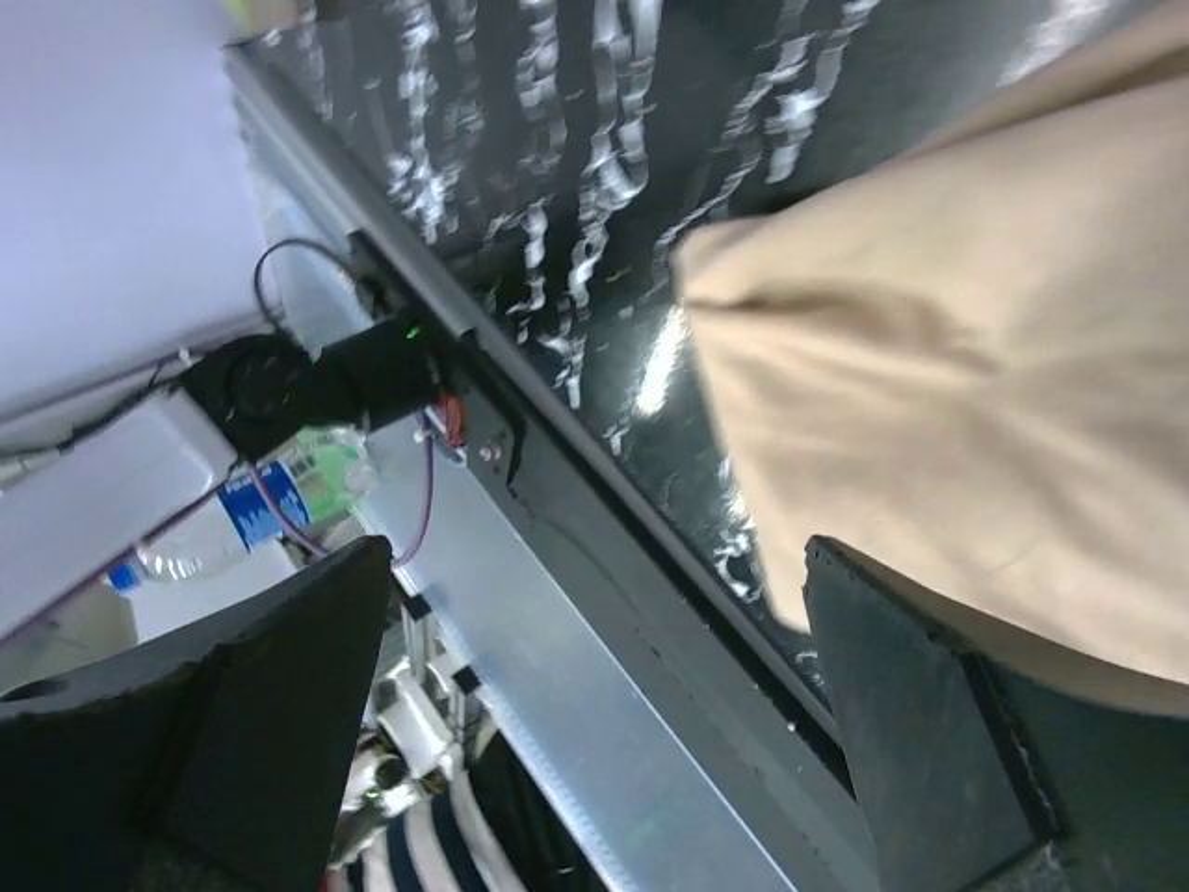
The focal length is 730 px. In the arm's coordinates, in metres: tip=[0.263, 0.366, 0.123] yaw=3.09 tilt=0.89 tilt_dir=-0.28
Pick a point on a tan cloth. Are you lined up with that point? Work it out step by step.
Tan cloth: at (942, 348)
Going straight down, the gripper lands at: (847, 392)
Gap right in the picture ≈ 0.017 m
Gap up in the picture ≈ 0.019 m
Picture right, in the arm's axes = (cos(yaw), sin(yaw)) = (cos(3.09), sin(3.09)) = (-0.999, 0.052)
Picture up, in the arm's axes = (-sin(yaw), cos(yaw)) = (-0.052, -0.999)
Move = gap right × picture right + gap up × picture up = 0.017 × (-0.999, 0.052) + 0.019 × (-0.052, -0.999) = (-0.018, -0.018) m
Target = tip + move = (0.263, 0.366) + (-0.018, -0.018) = (0.245, 0.348) m
Length of the move = √((-0.018)² + (-0.018)²) = 0.025 m
Lined up (within 0.02 m)? 0.025 ≥ 0.02, so no
